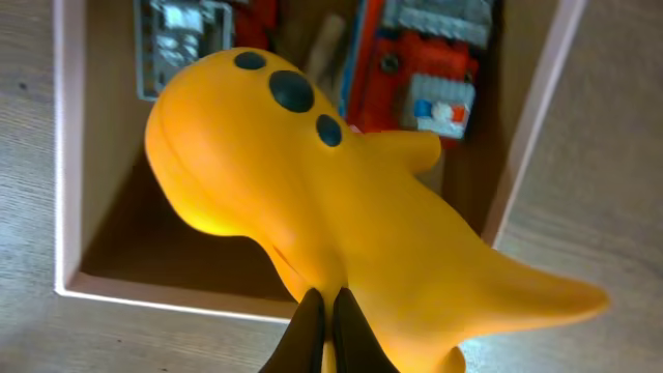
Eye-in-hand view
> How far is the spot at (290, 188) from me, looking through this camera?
94 millimetres
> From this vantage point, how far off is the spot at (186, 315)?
262 millimetres
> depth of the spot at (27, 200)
228 millimetres
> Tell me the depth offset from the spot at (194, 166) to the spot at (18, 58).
117 millimetres
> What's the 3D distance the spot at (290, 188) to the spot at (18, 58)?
229 millimetres
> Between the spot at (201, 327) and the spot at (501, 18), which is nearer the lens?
the spot at (501, 18)
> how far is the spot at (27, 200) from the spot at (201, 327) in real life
152 millimetres
